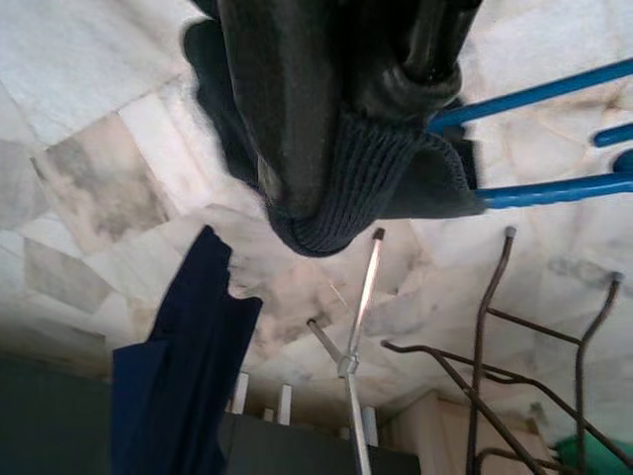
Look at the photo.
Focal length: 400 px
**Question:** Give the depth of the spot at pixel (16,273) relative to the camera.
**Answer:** 90.8 cm.

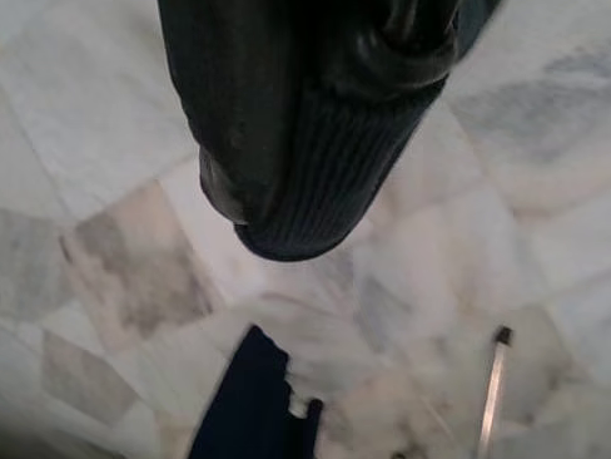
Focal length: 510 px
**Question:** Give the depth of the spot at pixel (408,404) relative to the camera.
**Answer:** 87.7 cm.

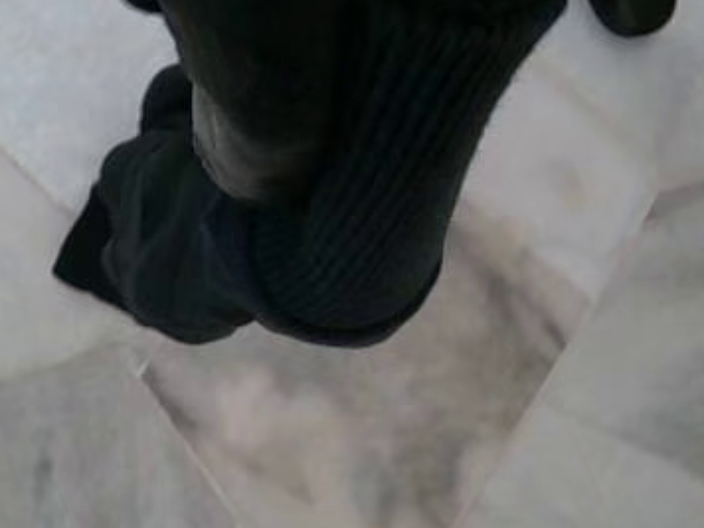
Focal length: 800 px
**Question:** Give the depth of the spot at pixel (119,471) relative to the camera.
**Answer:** 65.6 cm.

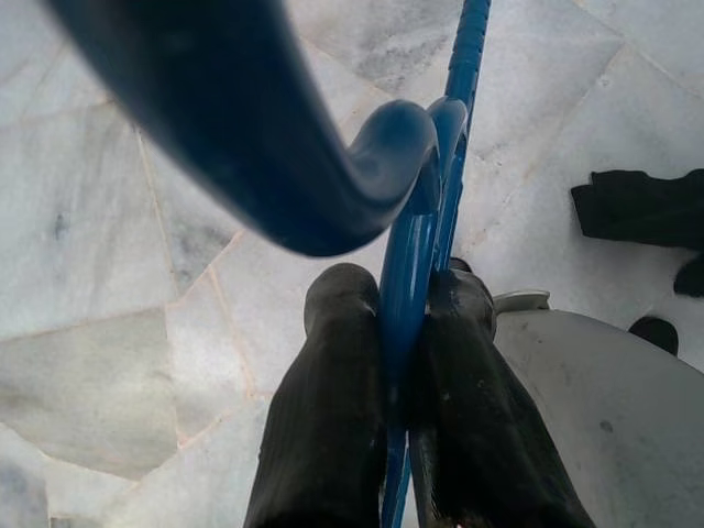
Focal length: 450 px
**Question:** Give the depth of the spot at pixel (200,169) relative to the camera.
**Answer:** 6.6 cm.

